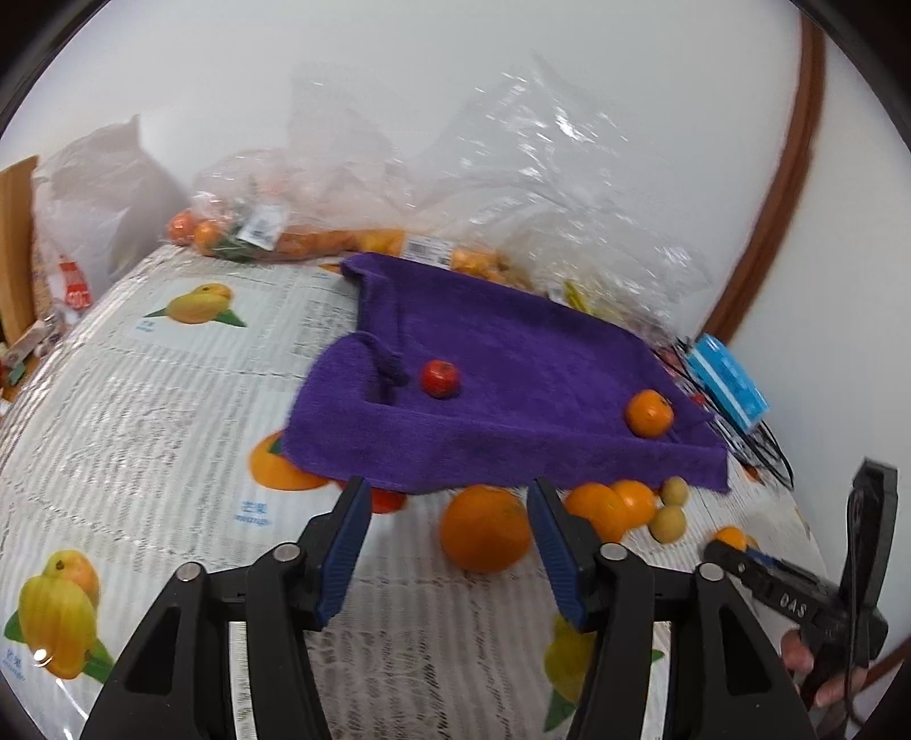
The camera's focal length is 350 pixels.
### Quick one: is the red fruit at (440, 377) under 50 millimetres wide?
yep

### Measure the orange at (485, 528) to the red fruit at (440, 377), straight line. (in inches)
4.2 inches

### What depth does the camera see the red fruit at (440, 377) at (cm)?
21.6 centimetres

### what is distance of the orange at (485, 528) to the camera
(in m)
0.133 metres

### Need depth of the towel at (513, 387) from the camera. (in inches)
10.5 inches

